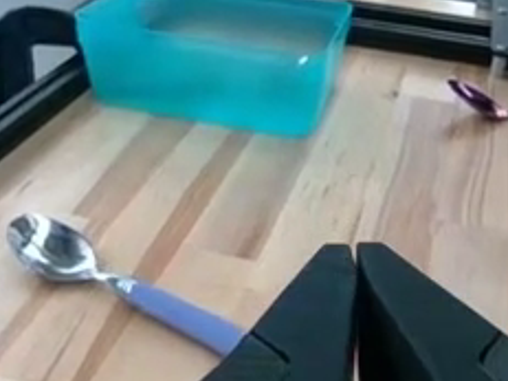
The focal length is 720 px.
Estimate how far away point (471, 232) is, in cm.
42.5
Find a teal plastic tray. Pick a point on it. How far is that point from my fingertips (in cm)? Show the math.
Where the fingertips would meet: pixel (361, 279), depth: about 11.0 cm
Teal plastic tray: pixel (210, 51), depth: about 49.2 cm
Forward = object depth - fingertip depth = 49.2 - 11.0 = 38.2 cm
Right of the fingertips: about -6.9 cm
Down from the fingertips: about -8.9 cm
Distance = sqrt(forward^2 + right^2 + down^2) = sqrt(38.2^2 + (-6.9)^2 + (-8.9)^2) = 39.8 cm
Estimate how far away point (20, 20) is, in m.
0.572
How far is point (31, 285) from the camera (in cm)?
36.1
